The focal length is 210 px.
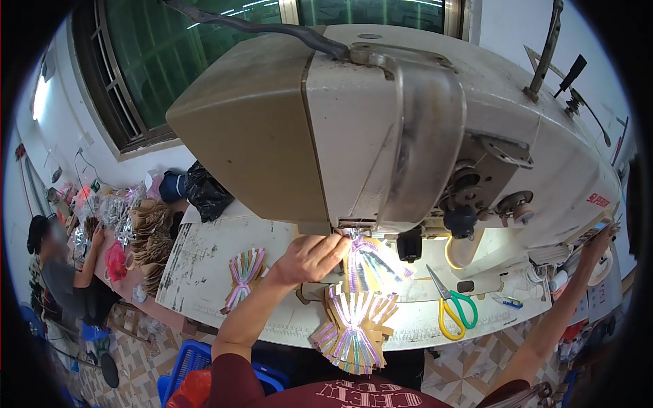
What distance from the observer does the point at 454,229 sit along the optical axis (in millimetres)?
106

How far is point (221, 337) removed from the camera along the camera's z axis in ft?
0.908

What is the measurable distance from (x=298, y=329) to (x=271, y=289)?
153 millimetres

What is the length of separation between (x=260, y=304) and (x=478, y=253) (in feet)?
1.340

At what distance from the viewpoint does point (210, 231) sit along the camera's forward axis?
21.56 inches

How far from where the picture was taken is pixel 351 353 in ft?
1.022

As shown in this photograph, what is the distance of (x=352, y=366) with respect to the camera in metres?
0.295

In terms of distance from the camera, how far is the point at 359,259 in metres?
0.285

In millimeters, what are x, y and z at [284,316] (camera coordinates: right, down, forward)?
(-86, 234, 400)

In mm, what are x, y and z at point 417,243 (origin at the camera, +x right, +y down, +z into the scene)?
(75, 29, 155)

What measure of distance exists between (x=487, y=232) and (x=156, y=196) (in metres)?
1.089

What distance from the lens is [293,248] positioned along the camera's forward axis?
0.932 ft

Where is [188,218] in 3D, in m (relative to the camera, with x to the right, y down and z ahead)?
(-0.445, 0.036, 0.578)

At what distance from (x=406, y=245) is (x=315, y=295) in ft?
1.070

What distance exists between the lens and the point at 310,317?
39.5 centimetres

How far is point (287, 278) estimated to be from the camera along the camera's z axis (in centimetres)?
30.4
